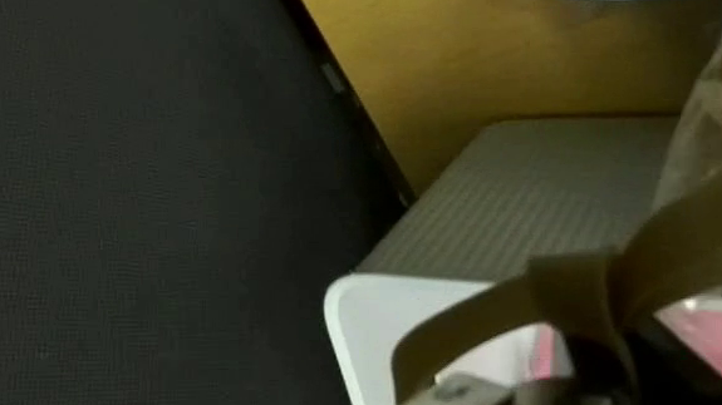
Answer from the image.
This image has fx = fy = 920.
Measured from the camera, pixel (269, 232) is 20.1 inches away.
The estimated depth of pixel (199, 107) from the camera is 19.4 inches.
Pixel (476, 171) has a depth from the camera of 16.8 inches.
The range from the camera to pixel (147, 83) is 18.8 inches.
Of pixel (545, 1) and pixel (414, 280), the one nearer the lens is pixel (414, 280).
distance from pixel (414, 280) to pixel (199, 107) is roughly 7.6 inches
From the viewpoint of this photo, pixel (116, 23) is 18.7 inches away.
